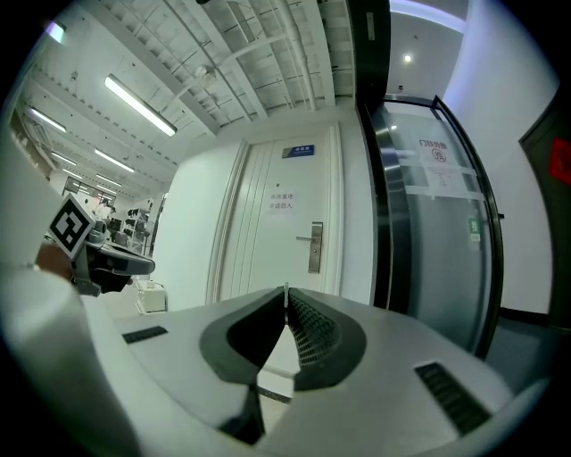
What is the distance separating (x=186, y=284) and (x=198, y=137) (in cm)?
233.0

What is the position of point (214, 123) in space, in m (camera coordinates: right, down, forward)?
(-1.124, -1.584, 1.647)

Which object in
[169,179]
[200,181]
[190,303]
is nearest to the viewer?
[190,303]

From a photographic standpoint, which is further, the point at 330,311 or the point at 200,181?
the point at 200,181

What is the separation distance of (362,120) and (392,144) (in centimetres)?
47.5

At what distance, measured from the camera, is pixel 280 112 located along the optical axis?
1.442 m

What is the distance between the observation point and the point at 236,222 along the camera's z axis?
1119 millimetres

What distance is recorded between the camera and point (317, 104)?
51.45 inches

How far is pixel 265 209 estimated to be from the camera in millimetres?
1082

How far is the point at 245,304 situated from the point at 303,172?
1.142m

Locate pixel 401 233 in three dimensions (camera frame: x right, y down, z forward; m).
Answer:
(0.590, 0.040, 0.571)

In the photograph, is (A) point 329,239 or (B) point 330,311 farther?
(A) point 329,239

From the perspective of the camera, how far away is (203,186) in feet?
4.438

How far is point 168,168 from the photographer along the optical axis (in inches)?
92.60

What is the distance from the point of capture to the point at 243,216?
1119mm

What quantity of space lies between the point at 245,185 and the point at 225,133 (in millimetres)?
1149

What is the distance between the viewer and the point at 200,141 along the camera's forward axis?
70.57 inches

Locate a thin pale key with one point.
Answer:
(285,287)
